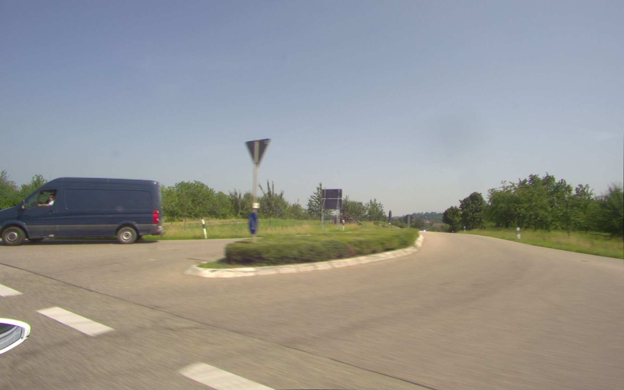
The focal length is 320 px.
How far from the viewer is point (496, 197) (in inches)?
1963

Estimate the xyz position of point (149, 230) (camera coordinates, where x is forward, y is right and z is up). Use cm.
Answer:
(1339, -685, -118)

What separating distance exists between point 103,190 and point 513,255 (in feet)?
53.3

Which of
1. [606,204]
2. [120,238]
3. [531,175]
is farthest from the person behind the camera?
[531,175]

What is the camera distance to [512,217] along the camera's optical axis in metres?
52.7

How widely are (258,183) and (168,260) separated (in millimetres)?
26694

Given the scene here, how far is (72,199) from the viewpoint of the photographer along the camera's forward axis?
40.9 feet

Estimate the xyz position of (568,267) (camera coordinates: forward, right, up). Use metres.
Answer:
(8.90, 7.14, -1.79)

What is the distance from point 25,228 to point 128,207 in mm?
3425

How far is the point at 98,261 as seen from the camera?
8098mm

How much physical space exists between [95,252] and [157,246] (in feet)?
6.90

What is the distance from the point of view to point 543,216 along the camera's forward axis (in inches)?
1582

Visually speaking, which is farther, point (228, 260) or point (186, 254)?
point (186, 254)

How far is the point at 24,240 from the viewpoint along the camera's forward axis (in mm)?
12218

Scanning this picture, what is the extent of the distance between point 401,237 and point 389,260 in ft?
9.20

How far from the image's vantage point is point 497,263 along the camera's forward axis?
373 inches

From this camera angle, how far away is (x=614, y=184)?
24515mm

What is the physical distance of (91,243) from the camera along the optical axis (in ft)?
38.2

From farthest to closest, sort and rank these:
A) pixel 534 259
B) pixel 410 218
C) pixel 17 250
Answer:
pixel 410 218, pixel 534 259, pixel 17 250

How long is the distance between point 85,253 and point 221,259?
4.49 metres

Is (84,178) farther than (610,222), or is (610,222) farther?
(610,222)

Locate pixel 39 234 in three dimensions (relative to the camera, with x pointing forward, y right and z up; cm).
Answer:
(1342, -1147, -136)

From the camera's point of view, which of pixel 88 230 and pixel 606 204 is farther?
pixel 606 204
